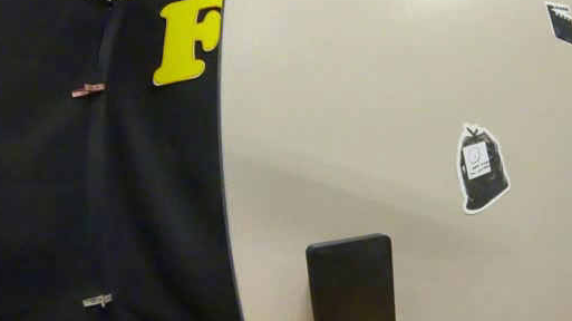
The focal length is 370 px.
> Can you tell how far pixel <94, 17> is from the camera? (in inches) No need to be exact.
Pixel <94, 17> sits about 39 in away.
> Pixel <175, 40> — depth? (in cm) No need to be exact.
It's 95 cm away.
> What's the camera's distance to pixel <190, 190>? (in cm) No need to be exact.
Somewhere near 93 cm.
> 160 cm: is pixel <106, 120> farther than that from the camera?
No
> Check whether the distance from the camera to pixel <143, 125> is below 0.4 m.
No
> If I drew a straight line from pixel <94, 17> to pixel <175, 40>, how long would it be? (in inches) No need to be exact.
Around 15 in.
